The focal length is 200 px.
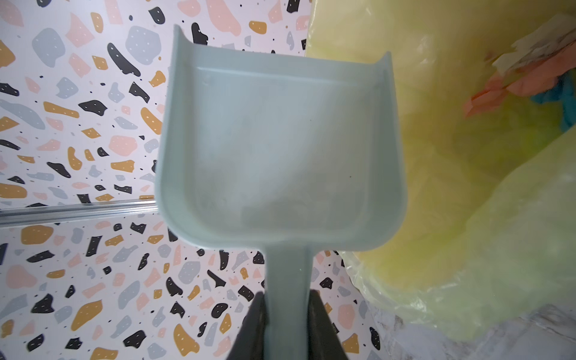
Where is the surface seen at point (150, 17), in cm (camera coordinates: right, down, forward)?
(-22.7, -27.3, 34.2)

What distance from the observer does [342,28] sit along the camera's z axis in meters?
0.203

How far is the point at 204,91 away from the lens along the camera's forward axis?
0.393ft

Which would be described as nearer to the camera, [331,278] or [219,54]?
[219,54]

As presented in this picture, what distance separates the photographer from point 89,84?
1.264ft

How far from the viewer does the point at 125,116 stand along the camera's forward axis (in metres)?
0.441

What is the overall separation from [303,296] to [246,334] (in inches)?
0.99

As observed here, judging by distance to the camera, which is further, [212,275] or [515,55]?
[212,275]

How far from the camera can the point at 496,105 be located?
25.2cm

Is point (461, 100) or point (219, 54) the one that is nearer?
point (219, 54)

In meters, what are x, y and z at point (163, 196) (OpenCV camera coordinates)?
(-0.053, 0.003, 0.089)

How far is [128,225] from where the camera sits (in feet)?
1.956

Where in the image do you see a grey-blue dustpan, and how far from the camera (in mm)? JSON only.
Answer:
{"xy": [281, 149], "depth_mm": 120}

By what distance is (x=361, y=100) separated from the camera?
0.422ft

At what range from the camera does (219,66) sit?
122 mm

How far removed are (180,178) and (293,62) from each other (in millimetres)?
94

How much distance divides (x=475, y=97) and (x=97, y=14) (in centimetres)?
56.7

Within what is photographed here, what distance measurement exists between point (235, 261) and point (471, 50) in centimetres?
63.1

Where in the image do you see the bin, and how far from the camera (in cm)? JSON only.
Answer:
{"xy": [510, 87], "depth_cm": 23.5}
